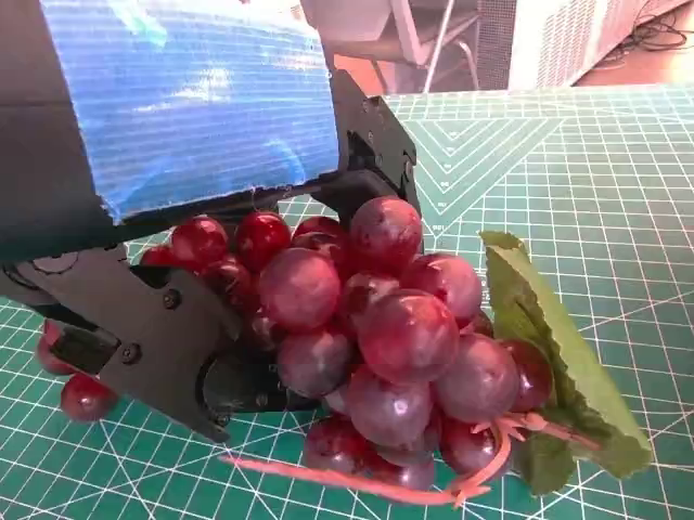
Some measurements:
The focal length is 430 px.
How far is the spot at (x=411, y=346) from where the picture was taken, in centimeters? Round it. 8 cm.
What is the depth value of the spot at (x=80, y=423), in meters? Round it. Roughly 0.15 m.
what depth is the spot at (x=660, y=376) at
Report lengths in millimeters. Close to 127 mm.
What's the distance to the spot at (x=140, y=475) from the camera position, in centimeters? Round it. 13 cm from the camera.
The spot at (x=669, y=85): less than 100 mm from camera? no
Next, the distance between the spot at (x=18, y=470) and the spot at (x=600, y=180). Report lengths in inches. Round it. approx 10 in
